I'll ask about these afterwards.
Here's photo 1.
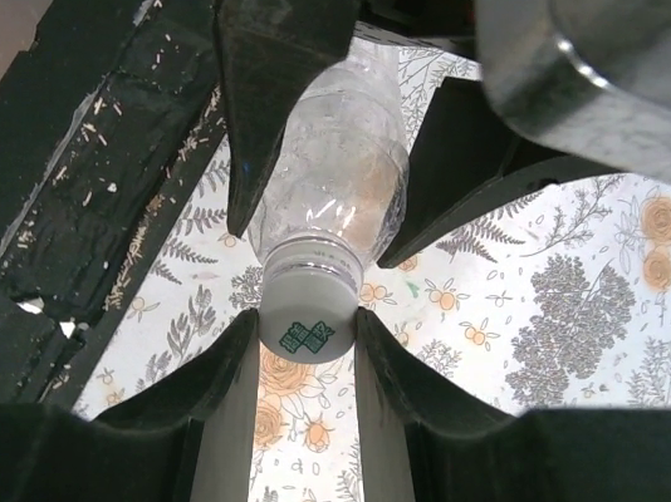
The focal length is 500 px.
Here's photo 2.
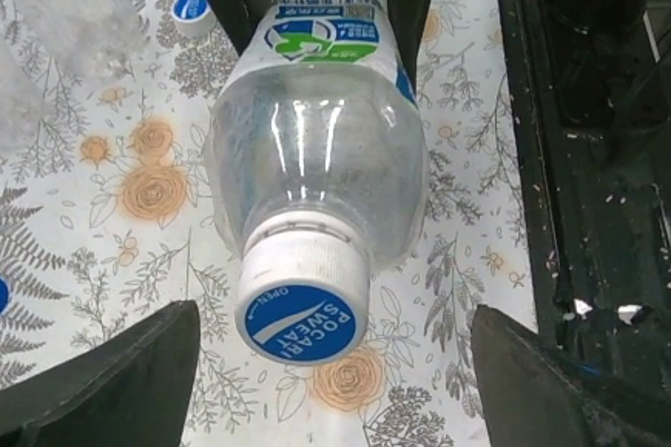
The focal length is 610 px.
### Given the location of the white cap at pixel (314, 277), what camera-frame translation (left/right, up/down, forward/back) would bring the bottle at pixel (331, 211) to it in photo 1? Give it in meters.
left 0.005 m; down 0.020 m; back 0.021 m

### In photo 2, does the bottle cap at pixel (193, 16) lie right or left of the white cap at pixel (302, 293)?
left

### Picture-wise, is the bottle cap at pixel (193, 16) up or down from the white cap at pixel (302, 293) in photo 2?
up

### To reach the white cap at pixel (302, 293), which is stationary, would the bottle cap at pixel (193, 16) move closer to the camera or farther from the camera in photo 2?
closer

